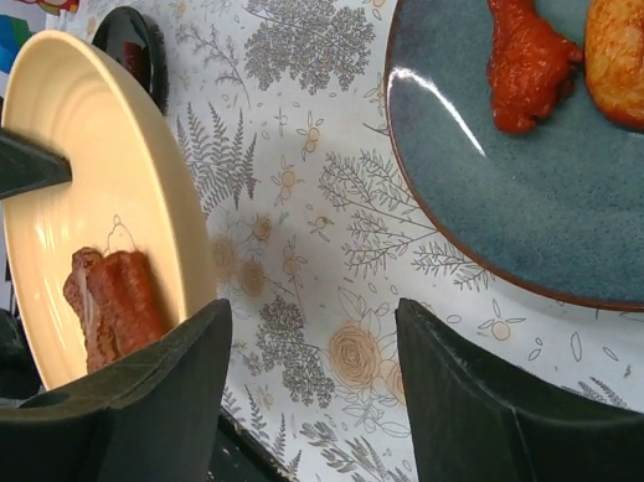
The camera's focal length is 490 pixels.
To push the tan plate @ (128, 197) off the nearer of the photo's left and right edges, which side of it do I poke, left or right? Right
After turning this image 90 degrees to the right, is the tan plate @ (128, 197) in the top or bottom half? Top
